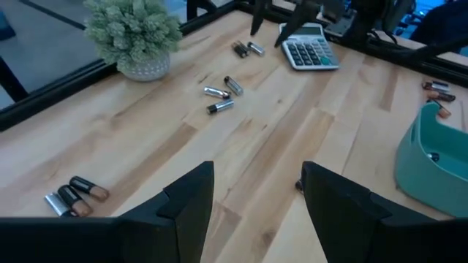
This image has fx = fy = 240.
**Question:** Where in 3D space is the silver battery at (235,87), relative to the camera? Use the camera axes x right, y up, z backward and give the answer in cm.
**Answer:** (-0.2, 9.0, -45.7)

